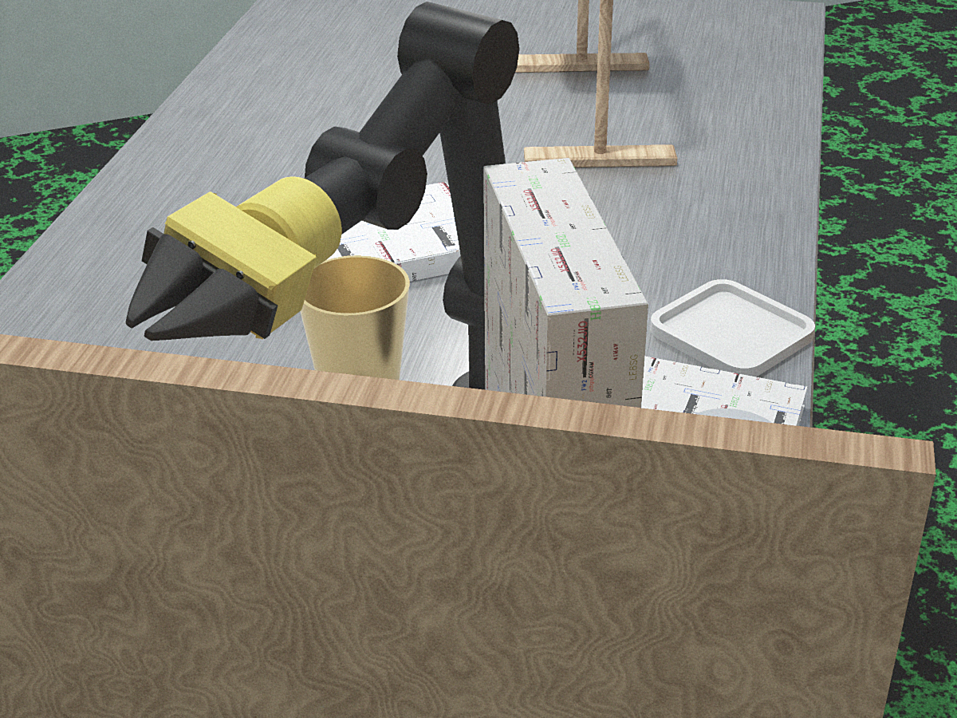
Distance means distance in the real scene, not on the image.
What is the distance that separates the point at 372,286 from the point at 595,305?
1.372ft

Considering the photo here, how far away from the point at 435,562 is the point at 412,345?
657mm

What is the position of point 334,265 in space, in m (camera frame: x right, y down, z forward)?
(-0.116, -0.075, 1.164)

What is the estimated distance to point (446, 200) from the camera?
1.420 metres

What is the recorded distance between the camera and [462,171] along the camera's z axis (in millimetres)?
987

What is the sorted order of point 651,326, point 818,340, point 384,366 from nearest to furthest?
point 384,366 → point 651,326 → point 818,340

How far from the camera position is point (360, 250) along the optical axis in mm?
1341

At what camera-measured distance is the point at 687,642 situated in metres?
0.601

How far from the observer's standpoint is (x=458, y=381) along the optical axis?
114.7 cm

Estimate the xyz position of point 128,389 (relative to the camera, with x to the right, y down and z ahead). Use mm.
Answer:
(-141, 12, 586)

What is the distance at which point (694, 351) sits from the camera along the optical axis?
1.230 m

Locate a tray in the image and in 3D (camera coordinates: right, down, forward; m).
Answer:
(732, 328), at (0.222, -0.027, 1.265)

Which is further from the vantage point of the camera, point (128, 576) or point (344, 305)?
point (344, 305)

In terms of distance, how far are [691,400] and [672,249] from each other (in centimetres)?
27.2

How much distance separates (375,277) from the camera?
1.170 meters

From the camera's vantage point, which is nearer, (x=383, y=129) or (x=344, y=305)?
(x=383, y=129)

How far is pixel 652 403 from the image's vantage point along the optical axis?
1148 mm

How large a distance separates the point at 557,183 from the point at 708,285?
44.0 centimetres
